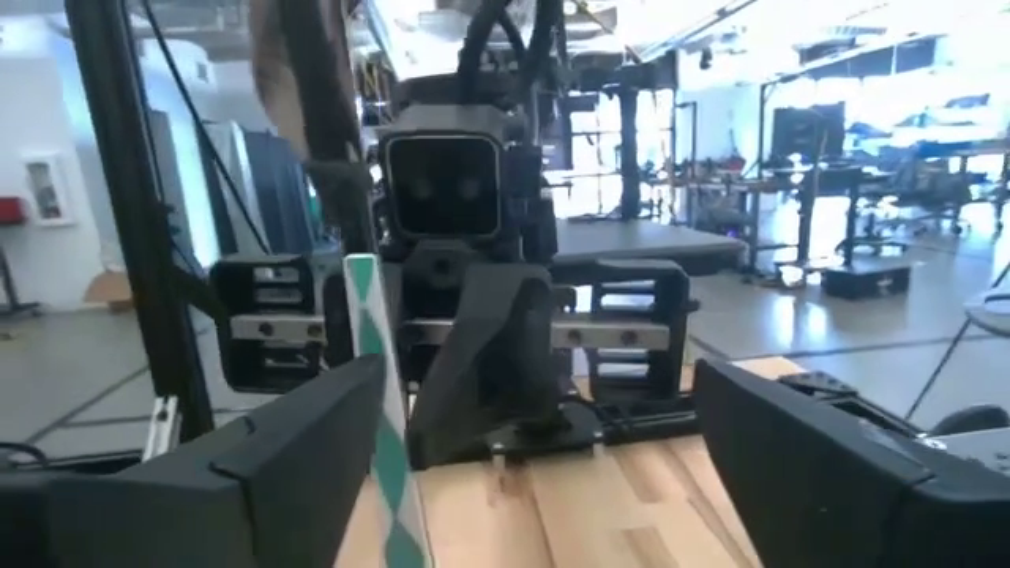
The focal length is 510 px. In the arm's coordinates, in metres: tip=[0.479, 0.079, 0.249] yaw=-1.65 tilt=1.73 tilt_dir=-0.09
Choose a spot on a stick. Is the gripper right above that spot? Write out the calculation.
Stick: at (390, 461)
Where the gripper would land: below the picture
Gap right in the picture ≈ -0.038 m
Gap up in the picture ≈ 0.005 m
Picture right, in the arm's axes = (cos(yaw), sin(yaw)) = (cos(-1.65), sin(-1.65)) = (-0.079, -0.997)
Picture up, in the arm's axes = (-sin(yaw), cos(yaw)) = (0.997, -0.079)
Move = gap right * picture right + gap up * picture up = -0.038 * (-0.079, -0.997) + 0.005 * (0.997, -0.079) = (0.008, 0.037) m
Goal = tip + move = (0.479, 0.079) + (0.008, 0.037) = (0.487, 0.116) m
Distance to move = sqrt(0.008^2 + 0.037^2) = 0.038 m
Lined up (within 0.02 m)? 0.038 >= 0.02, so no
